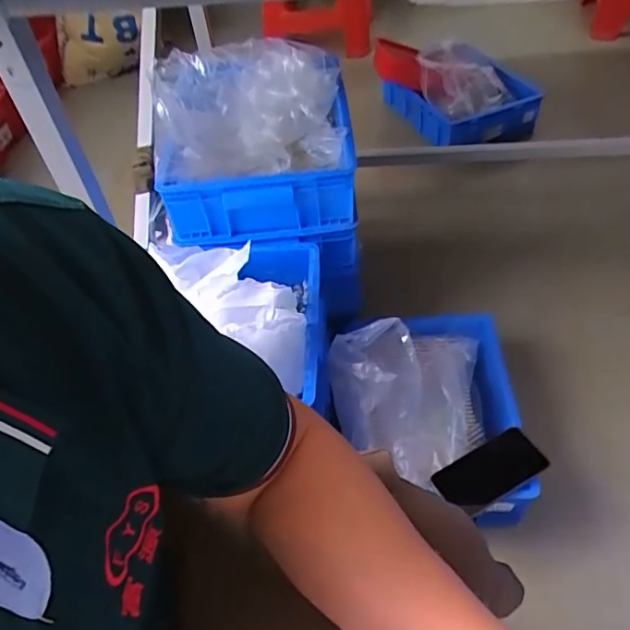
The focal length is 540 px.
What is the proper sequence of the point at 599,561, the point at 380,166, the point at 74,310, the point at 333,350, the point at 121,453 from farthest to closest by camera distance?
1. the point at 380,166
2. the point at 599,561
3. the point at 333,350
4. the point at 121,453
5. the point at 74,310

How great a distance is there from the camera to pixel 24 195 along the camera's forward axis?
0.216m

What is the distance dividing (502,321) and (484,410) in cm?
55.6

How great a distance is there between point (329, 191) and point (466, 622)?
2.020 feet

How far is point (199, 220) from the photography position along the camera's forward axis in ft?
2.691

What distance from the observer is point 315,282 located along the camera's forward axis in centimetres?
77.4

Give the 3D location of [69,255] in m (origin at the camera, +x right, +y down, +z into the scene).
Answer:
(-0.100, -0.024, 0.220)

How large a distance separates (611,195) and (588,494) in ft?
3.381

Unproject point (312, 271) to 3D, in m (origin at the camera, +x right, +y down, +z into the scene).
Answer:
(-0.003, -0.065, 0.799)

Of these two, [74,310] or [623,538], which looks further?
[623,538]

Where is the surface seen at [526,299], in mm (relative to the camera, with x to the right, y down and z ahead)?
(535, -39, 1372)

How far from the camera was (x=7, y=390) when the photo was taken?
196 mm

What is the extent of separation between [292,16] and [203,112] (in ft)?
3.182

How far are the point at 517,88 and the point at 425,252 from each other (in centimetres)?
52.6

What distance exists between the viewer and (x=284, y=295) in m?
0.704

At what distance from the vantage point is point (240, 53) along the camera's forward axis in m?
0.913

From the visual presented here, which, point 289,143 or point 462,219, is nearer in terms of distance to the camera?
point 289,143

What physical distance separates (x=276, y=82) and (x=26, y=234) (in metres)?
0.755

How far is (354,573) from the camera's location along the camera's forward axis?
32.5 cm

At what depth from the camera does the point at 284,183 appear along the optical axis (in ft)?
2.542

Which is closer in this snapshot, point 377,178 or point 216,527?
point 216,527

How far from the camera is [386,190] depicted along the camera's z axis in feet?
4.187

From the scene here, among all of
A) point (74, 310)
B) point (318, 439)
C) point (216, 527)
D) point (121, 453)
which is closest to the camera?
point (74, 310)
